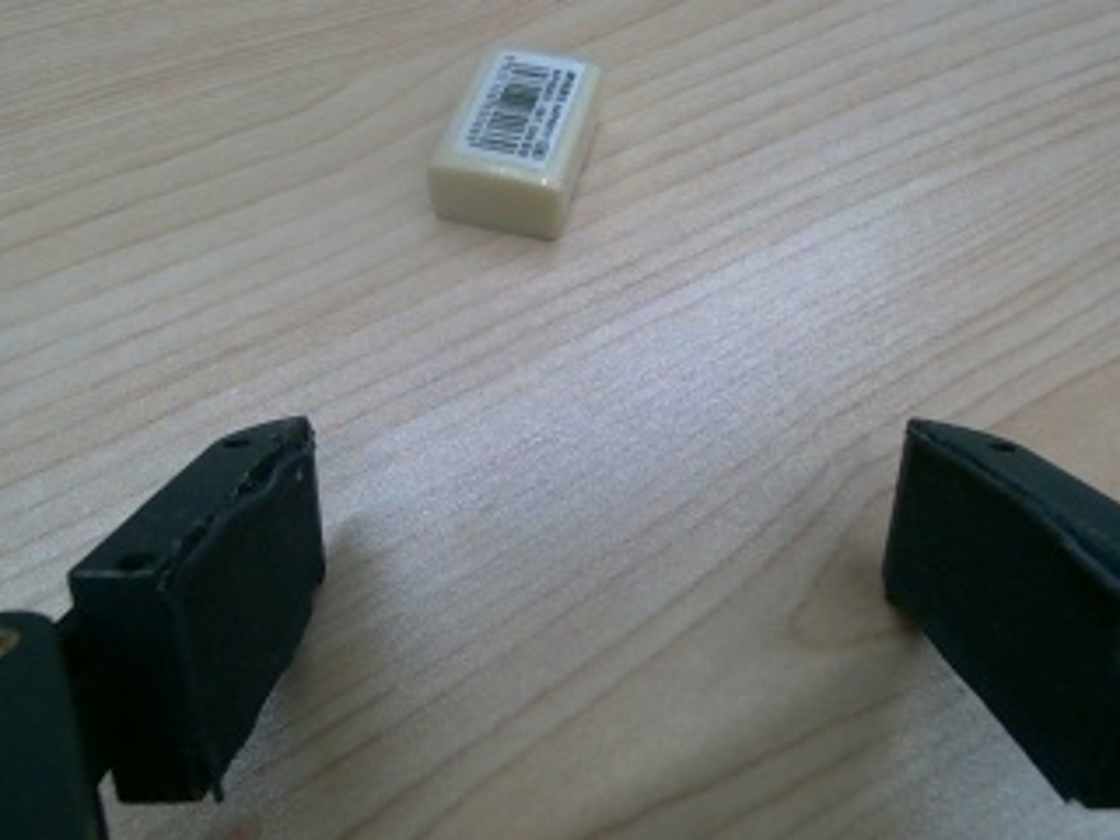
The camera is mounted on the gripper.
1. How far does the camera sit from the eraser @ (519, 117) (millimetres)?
Looks like 128 millimetres.
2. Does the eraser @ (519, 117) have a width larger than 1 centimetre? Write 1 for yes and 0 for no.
1
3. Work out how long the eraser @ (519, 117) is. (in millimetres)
Somewhere around 33 millimetres.
